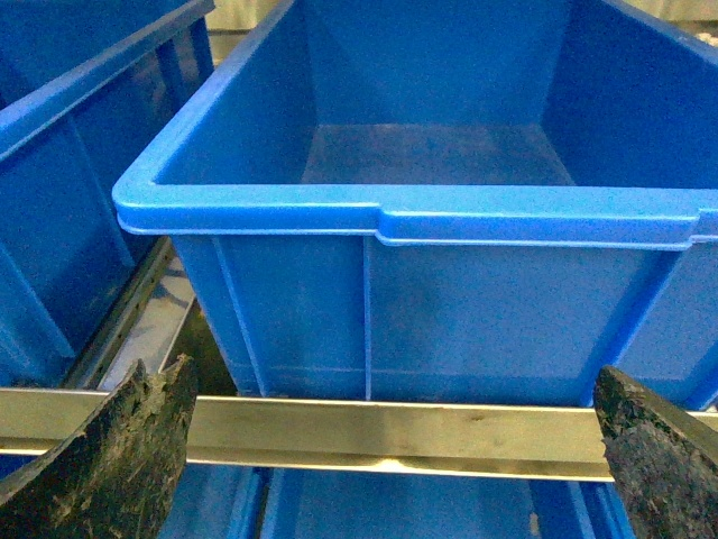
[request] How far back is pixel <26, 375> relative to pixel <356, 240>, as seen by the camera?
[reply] 10.2 centimetres
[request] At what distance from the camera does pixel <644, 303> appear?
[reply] 20.2 centimetres
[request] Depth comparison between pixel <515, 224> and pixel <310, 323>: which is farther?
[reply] Pixel <310, 323>
